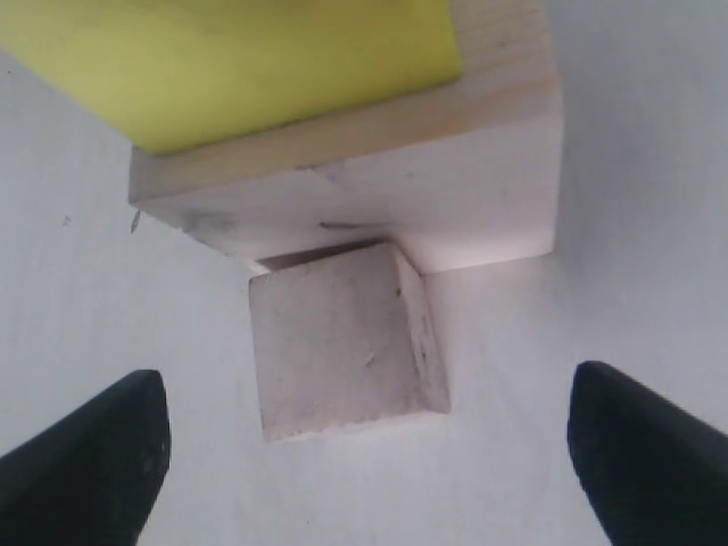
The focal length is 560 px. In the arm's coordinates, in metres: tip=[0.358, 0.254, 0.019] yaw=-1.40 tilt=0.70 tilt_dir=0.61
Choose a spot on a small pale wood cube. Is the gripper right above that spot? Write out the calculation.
Small pale wood cube: at (347, 357)
Going straight down, the gripper lands at: (376, 407)
Offset right in the picture ≈ -0.007 m
Offset up in the picture ≈ 0.011 m
Picture right, in the arm's axes = (cos(yaw), sin(yaw)) = (cos(-1.40), sin(-1.40)) = (0.170, -0.985)
Picture up, in the arm's axes = (-sin(yaw), cos(yaw)) = (0.985, 0.170)
Move = offset right · picture right + offset up · picture up = -0.007 · (0.170, -0.985) + 0.011 · (0.985, 0.170) = (0.010, 0.009) m
New position = tip + move = (0.358, 0.254) + (0.010, 0.009) = (0.368, 0.263) m
Length of the move = √(0.010² + 0.009²) = 0.013 m
Lined up (within 0.02 m)? 0.013 < 0.02, so yes
